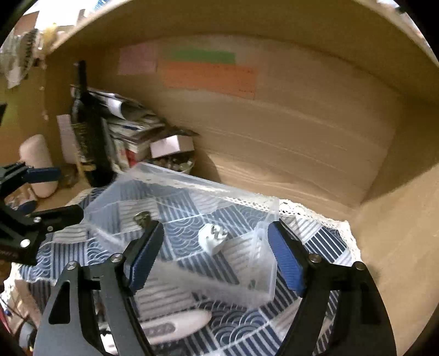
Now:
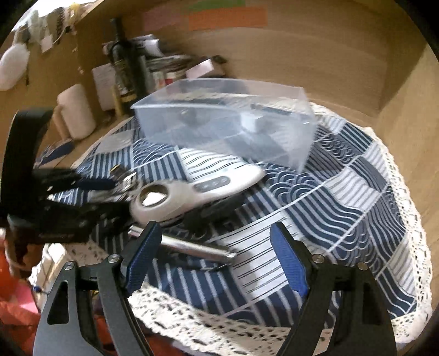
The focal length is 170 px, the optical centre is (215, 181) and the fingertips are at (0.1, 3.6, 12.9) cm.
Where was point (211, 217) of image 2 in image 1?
out of view
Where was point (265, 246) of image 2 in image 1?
out of view
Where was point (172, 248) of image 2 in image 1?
out of view
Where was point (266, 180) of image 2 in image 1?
[211, 322]
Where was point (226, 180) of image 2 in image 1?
[171, 328]
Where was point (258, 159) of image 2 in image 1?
[208, 295]
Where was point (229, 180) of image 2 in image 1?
[174, 328]
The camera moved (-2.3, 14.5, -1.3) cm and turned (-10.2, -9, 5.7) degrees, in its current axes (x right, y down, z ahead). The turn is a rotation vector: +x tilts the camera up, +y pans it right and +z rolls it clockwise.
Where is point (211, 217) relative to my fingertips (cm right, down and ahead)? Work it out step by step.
Same point in image 1: out of view, so can't triangulate
Depth by eye ≈ 14.8 cm
Right of the camera = (x - centre x) * depth / focal length = (211 - 215) * 14.8 / 170 = -0.3 cm
Down from the camera = (y - centre y) * depth / focal length = (217 - 181) * 14.8 / 170 = 3.1 cm
Offset = (right, down, depth) - fingertips = (-0.3, 3.1, 14.8) - (0.1, 3.6, 12.9) = (-0.4, -0.5, 1.9) cm
Between the fingers? no
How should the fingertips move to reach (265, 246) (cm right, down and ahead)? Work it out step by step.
Same point in image 1: out of view, so can't triangulate
Depth by eye ≈ 14.1 cm
Right of the camera ≈ 4.6 cm
Down from the camera ≈ 5.9 cm
Offset = (right, down, depth) - fingertips = (4.6, 5.9, 14.1) - (0.1, 3.6, 12.9) = (4.5, 2.3, 1.2) cm
Between the fingers? no
